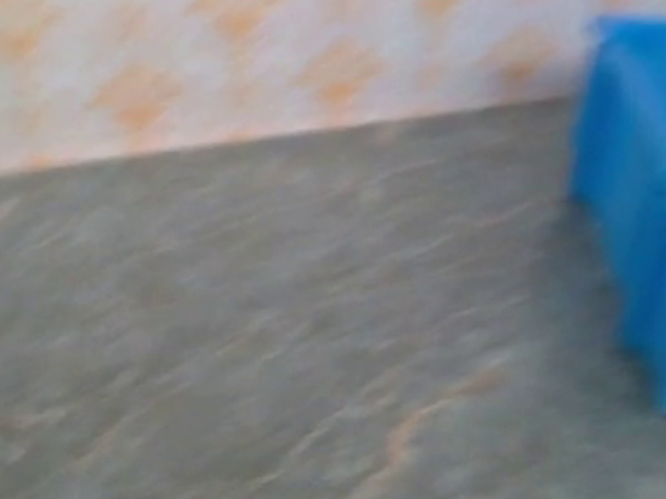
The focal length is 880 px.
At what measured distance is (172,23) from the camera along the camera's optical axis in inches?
22.02

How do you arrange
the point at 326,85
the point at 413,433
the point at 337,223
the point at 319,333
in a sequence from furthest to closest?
the point at 326,85, the point at 337,223, the point at 319,333, the point at 413,433

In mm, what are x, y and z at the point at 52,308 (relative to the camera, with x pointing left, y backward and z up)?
(154, -475, -32)

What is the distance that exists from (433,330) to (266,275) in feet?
0.331

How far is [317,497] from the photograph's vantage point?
39.3cm

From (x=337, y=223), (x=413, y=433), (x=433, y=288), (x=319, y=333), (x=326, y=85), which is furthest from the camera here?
(x=326, y=85)

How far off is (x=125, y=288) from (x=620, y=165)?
28.6 centimetres

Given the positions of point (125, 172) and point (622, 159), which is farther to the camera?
point (125, 172)

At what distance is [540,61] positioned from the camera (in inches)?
26.32

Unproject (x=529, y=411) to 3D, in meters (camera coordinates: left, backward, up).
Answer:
(-0.095, -0.438, -0.078)

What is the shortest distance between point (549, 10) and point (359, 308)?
0.298 meters

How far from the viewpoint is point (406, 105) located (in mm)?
656

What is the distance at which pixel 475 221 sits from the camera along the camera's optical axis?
0.556 meters

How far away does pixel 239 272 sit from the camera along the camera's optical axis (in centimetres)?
50.5

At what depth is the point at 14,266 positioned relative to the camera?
1.640 ft

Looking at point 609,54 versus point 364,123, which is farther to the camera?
point 364,123

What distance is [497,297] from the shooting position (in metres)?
0.502

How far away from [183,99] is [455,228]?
204 millimetres

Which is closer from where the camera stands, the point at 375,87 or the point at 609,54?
the point at 609,54

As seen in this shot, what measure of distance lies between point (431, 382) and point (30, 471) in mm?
197

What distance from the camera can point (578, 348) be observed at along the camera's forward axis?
0.473 metres

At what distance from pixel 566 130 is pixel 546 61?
0.202 ft

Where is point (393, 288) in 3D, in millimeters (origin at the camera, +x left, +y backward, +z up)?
(-34, -502, -22)
